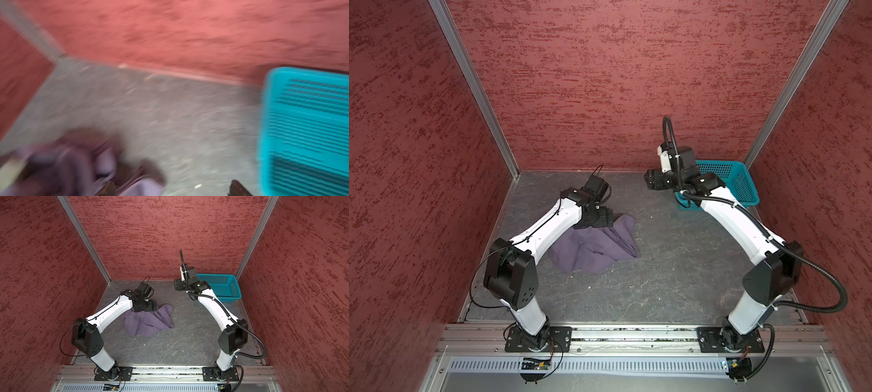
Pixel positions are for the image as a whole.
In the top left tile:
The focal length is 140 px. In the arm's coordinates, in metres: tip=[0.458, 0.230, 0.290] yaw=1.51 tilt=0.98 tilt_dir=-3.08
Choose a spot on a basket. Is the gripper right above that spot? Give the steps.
Basket: at (322, 128)
Going straight down, the gripper lands at: (191, 191)
Error right in the picture ≈ 0.319 m
Error up in the picture ≈ 0.121 m
Picture right, in the arm's axes = (cos(yaw), sin(yaw)) = (cos(1.51), sin(1.51)) = (0.061, 0.998)
Picture up, in the arm's axes = (-sin(yaw), cos(yaw)) = (-0.998, 0.061)
Move = error right * picture right + error up * picture up = 0.319 * (0.061, 0.998) + 0.121 * (-0.998, 0.061) = (-0.101, 0.326) m
New position = tip + move = (0.458, 0.230) + (-0.101, 0.326) = (0.357, 0.556) m
Distance to move = sqrt((-0.101)^2 + 0.326^2) = 0.341 m
Lined up (within 0.02 m)? 0.341 >= 0.02, so no
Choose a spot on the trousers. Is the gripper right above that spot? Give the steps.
Trousers: at (56, 183)
Going straight down, the gripper lands at: (191, 191)
Error right in the picture ≈ -0.301 m
Error up in the picture ≈ 0.020 m
Picture right, in the arm's axes = (cos(yaw), sin(yaw)) = (cos(1.51), sin(1.51)) = (0.061, 0.998)
Picture up, in the arm's axes = (-sin(yaw), cos(yaw)) = (-0.998, 0.061)
Move = error right * picture right + error up * picture up = -0.301 * (0.061, 0.998) + 0.020 * (-0.998, 0.061) = (-0.038, -0.299) m
New position = tip + move = (0.458, 0.230) + (-0.038, -0.299) = (0.420, -0.069) m
Distance to move = sqrt((-0.038)^2 + (-0.299)^2) = 0.301 m
Lined up (within 0.02 m)? 0.301 >= 0.02, so no
